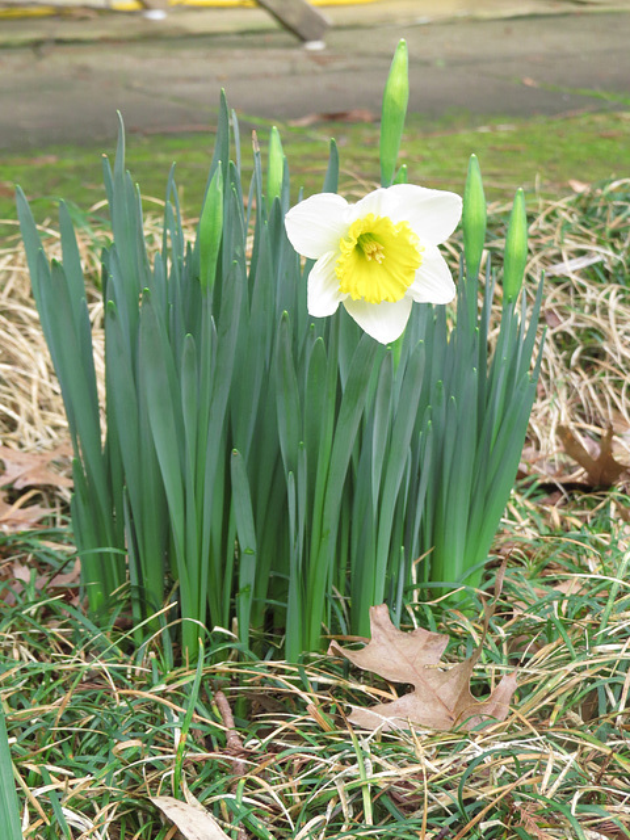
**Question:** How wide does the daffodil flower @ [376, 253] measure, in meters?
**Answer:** 0.082 m.

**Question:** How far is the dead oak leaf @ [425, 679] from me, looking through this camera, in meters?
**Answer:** 0.814 m.

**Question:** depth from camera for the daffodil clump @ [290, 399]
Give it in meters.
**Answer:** 0.791 m.

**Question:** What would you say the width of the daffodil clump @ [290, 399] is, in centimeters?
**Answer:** 32.2 cm.

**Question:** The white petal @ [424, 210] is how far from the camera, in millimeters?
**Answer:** 754 mm.

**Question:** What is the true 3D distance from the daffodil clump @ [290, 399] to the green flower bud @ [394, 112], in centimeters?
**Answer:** 16.4 cm.

